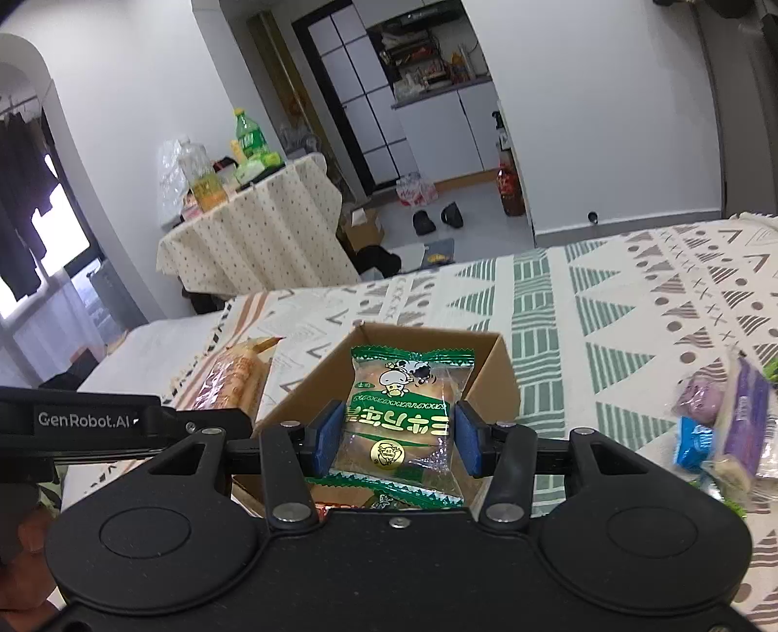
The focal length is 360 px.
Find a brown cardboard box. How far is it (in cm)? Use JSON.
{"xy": [368, 233], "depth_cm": 210.2}
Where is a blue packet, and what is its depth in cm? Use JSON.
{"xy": [695, 437], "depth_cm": 18.9}
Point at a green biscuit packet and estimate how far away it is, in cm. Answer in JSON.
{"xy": [395, 448], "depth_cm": 12.2}
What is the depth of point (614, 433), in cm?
25.6
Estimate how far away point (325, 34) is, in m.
2.458
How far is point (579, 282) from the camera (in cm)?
44.4
